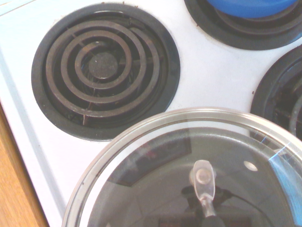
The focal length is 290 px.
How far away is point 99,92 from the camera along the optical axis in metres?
0.349

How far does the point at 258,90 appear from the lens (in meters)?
0.349

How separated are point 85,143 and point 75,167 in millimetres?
30

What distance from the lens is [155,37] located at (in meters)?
0.372

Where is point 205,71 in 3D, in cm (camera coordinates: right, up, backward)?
(6.8, 5.3, -36.2)

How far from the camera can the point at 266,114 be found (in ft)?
1.101

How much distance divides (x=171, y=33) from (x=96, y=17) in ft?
0.327

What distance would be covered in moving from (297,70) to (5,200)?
36.5 centimetres

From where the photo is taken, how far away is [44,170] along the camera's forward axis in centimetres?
33.4

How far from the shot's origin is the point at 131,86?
1.133 ft

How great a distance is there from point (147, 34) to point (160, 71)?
0.054m

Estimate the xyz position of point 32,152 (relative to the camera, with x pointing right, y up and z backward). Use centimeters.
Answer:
(-13.6, -4.5, -33.9)

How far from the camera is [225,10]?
357 millimetres

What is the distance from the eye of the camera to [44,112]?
34.7 centimetres

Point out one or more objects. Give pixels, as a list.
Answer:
- knob (203, 176)
